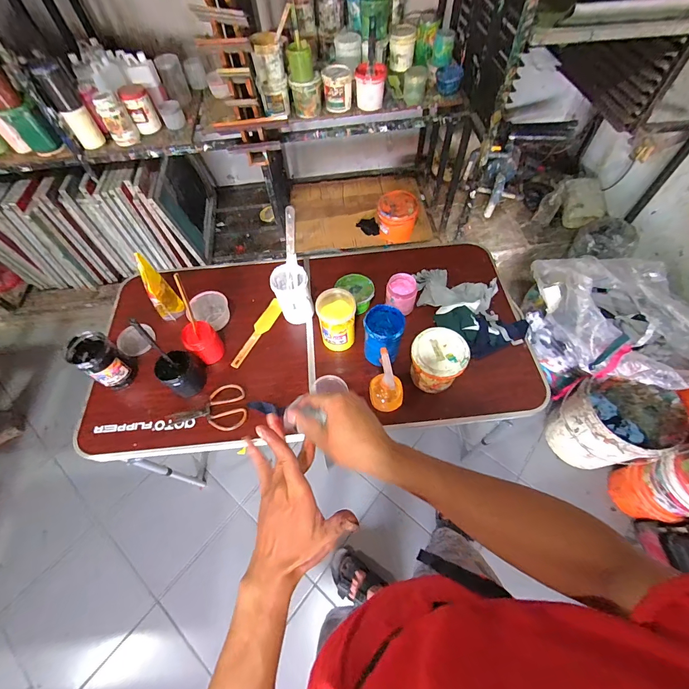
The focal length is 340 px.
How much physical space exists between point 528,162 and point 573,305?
1280mm

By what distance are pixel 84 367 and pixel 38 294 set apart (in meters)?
1.47

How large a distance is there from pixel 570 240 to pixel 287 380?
5.423ft

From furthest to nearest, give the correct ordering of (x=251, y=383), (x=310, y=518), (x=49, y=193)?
(x=49, y=193) → (x=251, y=383) → (x=310, y=518)

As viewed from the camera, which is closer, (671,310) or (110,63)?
(671,310)

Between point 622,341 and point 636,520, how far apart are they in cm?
68.6

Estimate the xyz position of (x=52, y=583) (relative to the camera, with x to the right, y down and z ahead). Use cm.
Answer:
(-108.6, 89.1, 126.9)

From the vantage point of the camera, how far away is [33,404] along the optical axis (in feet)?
5.29

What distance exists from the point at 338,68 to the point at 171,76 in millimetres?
722

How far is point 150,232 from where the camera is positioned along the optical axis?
1.63m

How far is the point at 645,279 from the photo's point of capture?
1224mm

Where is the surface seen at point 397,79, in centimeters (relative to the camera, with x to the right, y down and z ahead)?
(23.1, -116.4, 149.7)

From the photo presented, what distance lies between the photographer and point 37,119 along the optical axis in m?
1.26

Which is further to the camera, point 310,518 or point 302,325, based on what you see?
point 302,325

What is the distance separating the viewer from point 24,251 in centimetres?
163.1

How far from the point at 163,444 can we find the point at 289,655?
2.945ft

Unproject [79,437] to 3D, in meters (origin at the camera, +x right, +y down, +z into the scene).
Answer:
(-0.660, 0.231, 0.850)

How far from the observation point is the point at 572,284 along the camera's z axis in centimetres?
113.8

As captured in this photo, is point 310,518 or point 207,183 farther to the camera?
point 207,183

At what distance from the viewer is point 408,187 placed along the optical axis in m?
2.14

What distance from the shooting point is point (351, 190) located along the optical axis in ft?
7.05

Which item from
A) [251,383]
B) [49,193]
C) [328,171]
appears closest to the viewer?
[251,383]

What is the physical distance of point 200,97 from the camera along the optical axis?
1.55 meters
